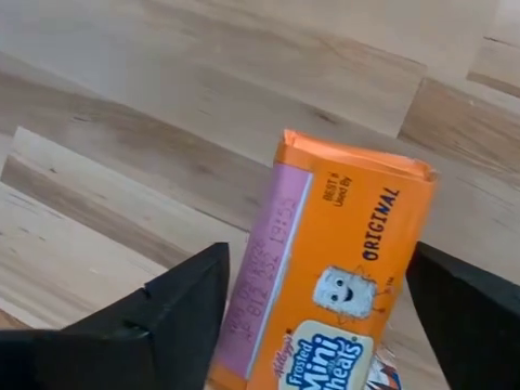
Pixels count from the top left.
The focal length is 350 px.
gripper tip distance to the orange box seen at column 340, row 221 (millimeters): 28
